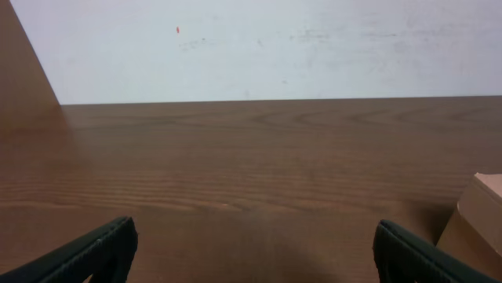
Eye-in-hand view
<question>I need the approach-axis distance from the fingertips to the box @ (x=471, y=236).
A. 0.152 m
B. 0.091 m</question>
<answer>B. 0.091 m</answer>
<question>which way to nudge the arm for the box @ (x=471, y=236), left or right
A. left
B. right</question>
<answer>B. right</answer>
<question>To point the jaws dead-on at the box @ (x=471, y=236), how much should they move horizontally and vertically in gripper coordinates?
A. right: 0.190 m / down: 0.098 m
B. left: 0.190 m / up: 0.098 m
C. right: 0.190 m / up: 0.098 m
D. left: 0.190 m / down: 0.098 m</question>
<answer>A. right: 0.190 m / down: 0.098 m</answer>
